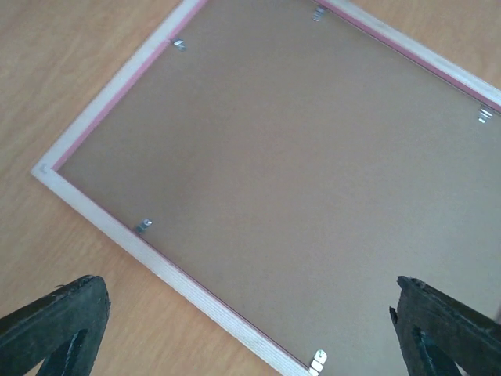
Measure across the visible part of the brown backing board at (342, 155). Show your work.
Physical size ~ 31.0 cm
Edges: (228, 303), (414, 64)
Size in the image = sqrt((414 - 228)**2 + (303 - 64)**2) = 303 px
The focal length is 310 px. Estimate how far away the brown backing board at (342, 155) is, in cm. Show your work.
Distance = focal length * physical size / size in the image = 310 * 31.0 / 303 = 31.7 cm
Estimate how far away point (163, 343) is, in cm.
27.2
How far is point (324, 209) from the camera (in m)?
0.29
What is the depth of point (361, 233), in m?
0.29
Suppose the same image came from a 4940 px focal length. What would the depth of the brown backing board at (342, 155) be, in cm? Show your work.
Distance = focal length * physical size / size in the image = 4940 * 31.0 / 303 = 505.4 cm
